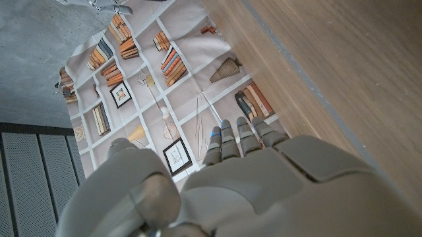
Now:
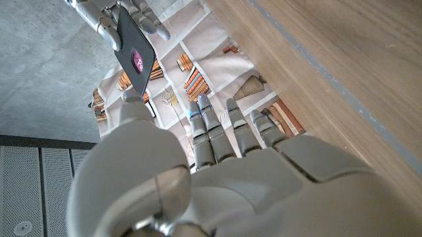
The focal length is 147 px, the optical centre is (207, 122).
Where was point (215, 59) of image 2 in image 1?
[193, 39]
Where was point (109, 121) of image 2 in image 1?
[80, 103]
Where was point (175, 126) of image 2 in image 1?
[151, 108]
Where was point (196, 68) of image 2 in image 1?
[173, 48]
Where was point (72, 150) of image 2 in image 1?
[41, 136]
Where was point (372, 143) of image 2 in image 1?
[321, 118]
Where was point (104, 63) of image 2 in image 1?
[71, 38]
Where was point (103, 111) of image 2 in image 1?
[72, 92]
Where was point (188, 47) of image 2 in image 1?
[165, 25]
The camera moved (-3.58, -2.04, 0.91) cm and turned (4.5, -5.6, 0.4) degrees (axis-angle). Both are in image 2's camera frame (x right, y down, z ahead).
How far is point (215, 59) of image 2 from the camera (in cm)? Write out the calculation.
In image 1: (193, 39)
Lens distortion: small, but non-square pixels can throw off triangulation
Estimated depth ≈ 65.9 cm
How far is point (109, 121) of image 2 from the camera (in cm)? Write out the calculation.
In image 1: (80, 103)
Lens distortion: small
Without the rotation = (80, 103) rotated by (-4.5, 5.6, -0.4) degrees = (104, 116)
Parallax in x = 104 − 109 = -5 px, too small to triangulate
Estimated depth ≈ 86.3 cm
